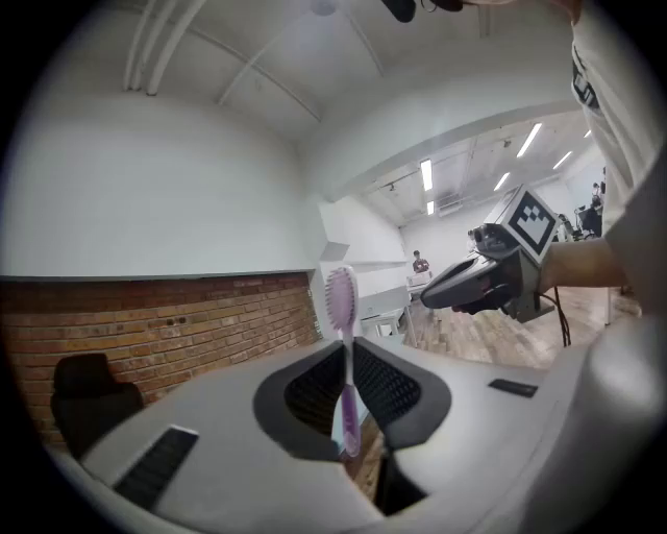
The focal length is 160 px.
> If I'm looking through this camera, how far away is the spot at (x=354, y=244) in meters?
About 2.27 metres
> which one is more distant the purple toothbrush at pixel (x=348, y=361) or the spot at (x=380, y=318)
The spot at (x=380, y=318)
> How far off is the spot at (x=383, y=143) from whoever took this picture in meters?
About 1.17 metres
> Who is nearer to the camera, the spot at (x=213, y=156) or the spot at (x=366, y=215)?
The spot at (x=213, y=156)
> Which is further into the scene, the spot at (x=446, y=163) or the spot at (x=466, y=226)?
The spot at (x=466, y=226)
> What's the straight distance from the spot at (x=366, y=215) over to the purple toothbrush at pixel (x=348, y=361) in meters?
About 3.22 metres
